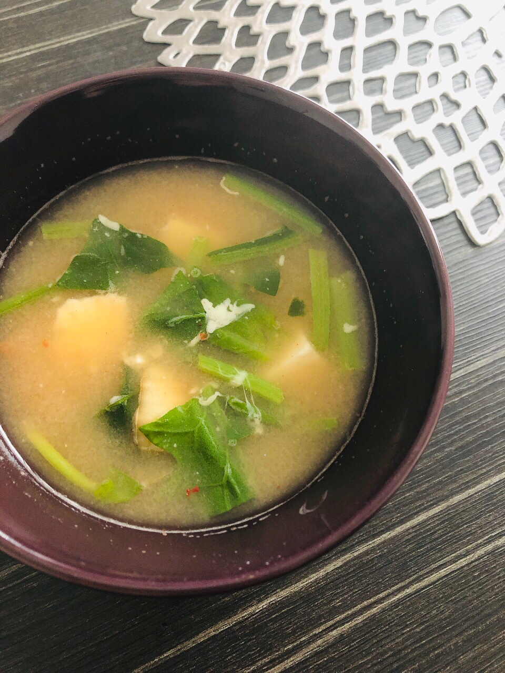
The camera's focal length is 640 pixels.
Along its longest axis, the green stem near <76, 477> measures 3 centimetres.
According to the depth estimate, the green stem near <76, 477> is 15 centimetres from the camera.
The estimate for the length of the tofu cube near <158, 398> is 2 centimetres.
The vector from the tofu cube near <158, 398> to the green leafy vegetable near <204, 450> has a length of 2 centimetres.
